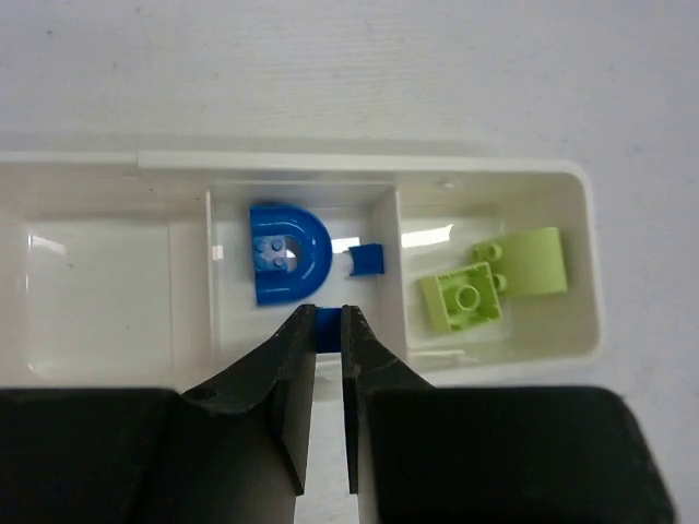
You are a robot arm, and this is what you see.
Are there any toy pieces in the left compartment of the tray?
No, the part of the left compartment that can be seen is empty.
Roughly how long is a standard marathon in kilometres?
About 42 kilometres
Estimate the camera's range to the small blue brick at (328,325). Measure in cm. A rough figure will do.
14
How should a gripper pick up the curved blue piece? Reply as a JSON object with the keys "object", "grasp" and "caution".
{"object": "curved blue piece", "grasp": "close the fingers gently on two opposite sides from above", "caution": "avoid bumping the tray walls and the small blue piece next to it"}
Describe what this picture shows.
A black gripper holds a small blue piece over a white divided tray on a pale surface, with blue toy pieces in the middle compartment and light green toy bricks in the right one.
